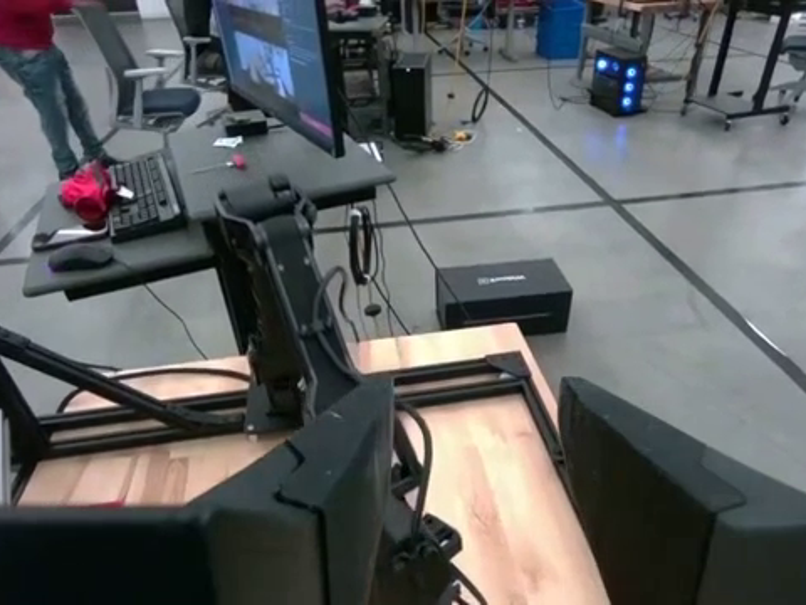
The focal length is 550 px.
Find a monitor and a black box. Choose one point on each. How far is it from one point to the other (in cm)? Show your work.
Monitor: at (281, 57), depth ≈ 104.7 cm
Black box: at (519, 293), depth ≈ 217.6 cm
Gap across the image ≈ 78.5 cm
Depth gap = 217.6 − 104.7 = 112.9 cm
Distance = √(gap across the image² + depth gap²) = √(78.5² + 112.9²) = 137.5 cm
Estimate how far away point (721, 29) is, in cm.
474.2
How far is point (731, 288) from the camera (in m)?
2.576
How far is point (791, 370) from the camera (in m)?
2.118
